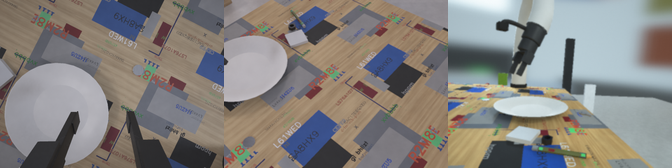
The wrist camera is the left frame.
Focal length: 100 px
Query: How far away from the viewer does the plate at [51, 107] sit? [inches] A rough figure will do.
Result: Somewhere near 9 inches.
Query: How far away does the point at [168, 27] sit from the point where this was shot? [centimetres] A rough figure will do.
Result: Depth: 24 centimetres.
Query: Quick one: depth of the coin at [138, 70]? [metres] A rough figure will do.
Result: 0.23 metres.
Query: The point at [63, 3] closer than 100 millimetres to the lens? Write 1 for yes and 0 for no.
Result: 0
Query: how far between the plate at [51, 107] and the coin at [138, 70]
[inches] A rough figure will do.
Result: I get 8 inches.
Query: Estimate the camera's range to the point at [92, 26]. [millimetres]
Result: Roughly 233 millimetres.
